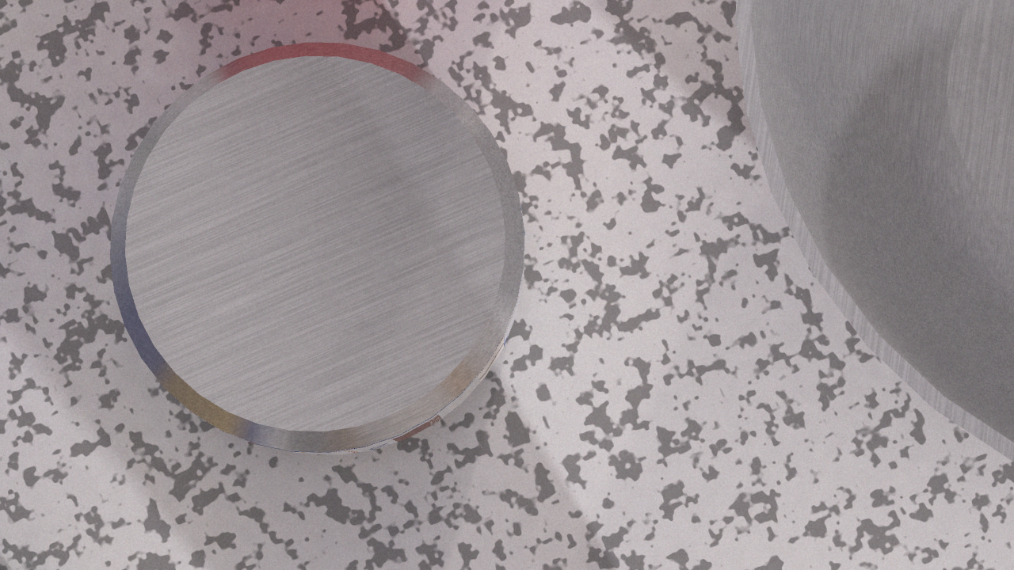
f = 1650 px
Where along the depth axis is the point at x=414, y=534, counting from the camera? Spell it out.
thirty-six centimetres
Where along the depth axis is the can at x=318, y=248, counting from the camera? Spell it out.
thirty-three centimetres
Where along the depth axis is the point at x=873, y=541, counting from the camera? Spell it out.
thirty-six centimetres
